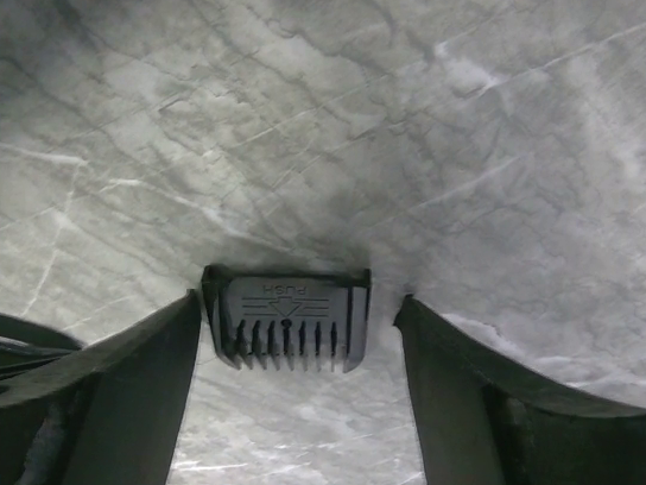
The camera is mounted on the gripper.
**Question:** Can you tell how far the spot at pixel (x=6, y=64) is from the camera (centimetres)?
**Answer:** 10.9 cm

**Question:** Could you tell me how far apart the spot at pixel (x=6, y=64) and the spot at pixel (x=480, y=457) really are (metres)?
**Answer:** 0.131 m

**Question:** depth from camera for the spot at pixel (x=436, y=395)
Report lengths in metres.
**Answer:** 0.104 m

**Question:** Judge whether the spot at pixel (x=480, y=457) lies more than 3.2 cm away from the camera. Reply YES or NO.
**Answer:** YES

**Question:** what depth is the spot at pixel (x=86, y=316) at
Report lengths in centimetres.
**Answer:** 15.6 cm

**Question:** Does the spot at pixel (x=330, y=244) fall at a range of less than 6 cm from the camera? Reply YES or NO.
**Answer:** NO

